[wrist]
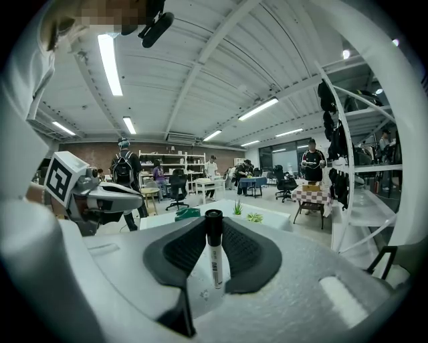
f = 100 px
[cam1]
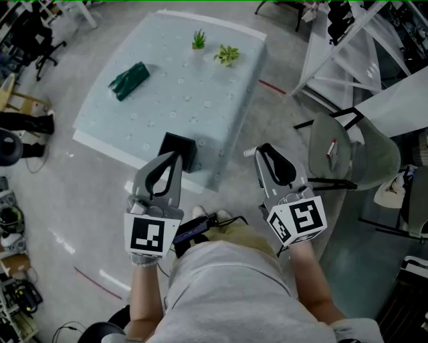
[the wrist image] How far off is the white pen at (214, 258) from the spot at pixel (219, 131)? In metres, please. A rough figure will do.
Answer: 3.8
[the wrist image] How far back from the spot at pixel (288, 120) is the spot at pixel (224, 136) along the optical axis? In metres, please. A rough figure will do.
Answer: 1.7
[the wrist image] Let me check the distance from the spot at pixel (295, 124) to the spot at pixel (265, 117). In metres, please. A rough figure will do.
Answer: 1.3
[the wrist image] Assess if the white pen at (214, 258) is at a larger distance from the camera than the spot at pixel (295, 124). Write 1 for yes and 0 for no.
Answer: 0
